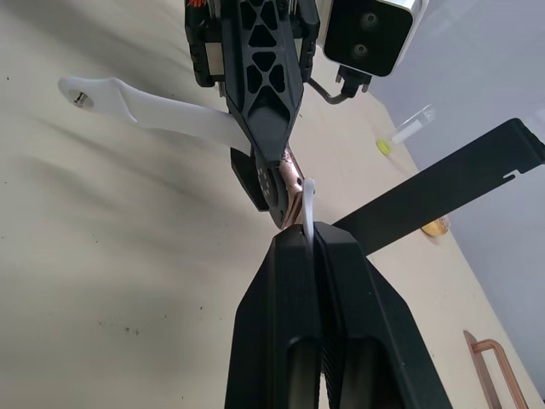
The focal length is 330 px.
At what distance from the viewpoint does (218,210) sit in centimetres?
22.8

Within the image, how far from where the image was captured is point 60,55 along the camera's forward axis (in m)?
0.207

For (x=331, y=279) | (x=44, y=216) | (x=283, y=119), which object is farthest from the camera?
(x=44, y=216)

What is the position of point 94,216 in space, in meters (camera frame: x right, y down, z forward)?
(-0.087, 0.008, 0.164)

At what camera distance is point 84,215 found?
0.528 feet

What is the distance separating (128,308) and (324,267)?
0.116 m

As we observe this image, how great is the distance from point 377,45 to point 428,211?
0.477 ft

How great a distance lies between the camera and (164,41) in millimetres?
303

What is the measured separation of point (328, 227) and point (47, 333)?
115mm

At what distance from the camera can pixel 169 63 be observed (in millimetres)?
289

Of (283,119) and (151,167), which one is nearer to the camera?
(283,119)

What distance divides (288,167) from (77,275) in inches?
4.08

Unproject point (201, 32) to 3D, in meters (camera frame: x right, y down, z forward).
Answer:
(-0.030, -0.071, 0.143)

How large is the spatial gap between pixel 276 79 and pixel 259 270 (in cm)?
7.5

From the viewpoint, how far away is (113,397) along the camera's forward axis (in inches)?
5.09

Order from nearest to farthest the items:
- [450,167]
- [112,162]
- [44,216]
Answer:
[44,216]
[112,162]
[450,167]

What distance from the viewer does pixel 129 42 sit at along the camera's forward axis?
264 millimetres

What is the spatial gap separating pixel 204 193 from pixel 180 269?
6.2 cm

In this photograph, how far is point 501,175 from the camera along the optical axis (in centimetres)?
22.6

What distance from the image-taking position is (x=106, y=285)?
15.1 cm

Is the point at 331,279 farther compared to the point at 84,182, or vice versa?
the point at 84,182

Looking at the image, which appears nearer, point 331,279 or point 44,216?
point 331,279

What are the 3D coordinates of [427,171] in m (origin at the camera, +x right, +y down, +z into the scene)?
(0.114, -0.021, 0.243)
